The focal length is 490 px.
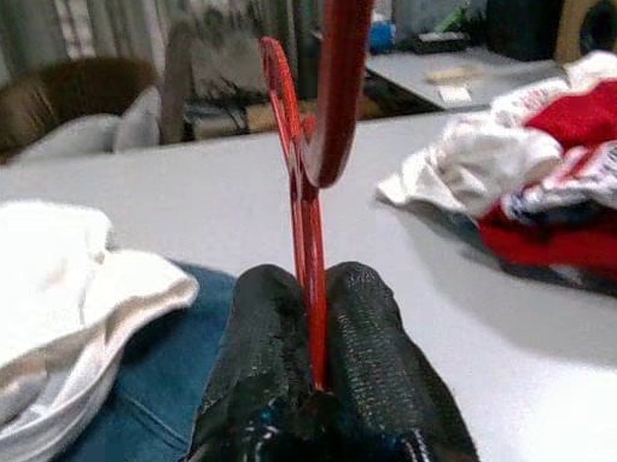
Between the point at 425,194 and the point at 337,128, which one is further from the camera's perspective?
the point at 425,194

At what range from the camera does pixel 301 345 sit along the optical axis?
0.068 m

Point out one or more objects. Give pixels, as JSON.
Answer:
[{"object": "red wire hanger", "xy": [309, 228]}]

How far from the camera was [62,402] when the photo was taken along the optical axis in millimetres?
245

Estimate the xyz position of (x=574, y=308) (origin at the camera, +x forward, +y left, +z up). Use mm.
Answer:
(364, -199, -58)

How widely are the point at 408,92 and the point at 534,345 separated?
76.7cm

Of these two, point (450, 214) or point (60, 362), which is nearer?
point (60, 362)

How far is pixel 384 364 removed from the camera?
63 millimetres

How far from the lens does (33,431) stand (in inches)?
9.02

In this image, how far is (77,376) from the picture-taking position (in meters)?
0.252

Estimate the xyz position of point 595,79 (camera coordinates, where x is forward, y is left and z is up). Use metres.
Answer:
(0.562, -0.328, 0.173)

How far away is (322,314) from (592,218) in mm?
354

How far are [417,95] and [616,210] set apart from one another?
0.666m

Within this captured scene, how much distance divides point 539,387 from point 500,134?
222mm

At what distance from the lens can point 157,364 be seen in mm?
330

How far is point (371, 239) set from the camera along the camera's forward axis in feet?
1.581

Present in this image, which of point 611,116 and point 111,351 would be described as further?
point 611,116

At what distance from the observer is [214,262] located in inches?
18.19
